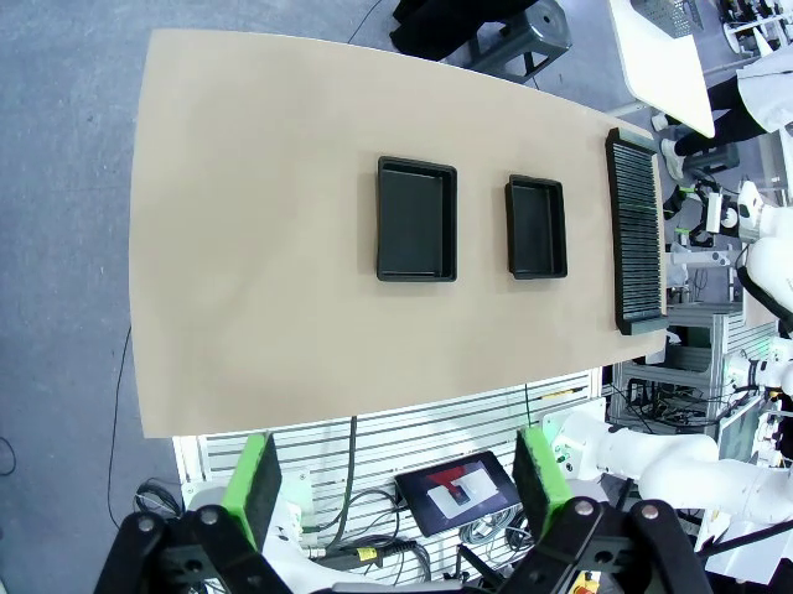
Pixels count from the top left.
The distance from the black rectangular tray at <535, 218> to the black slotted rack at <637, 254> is 33 cm.
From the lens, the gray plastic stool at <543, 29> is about 147 cm away.
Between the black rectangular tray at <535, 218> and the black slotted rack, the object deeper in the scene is the black slotted rack.
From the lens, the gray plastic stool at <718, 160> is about 247 cm away.
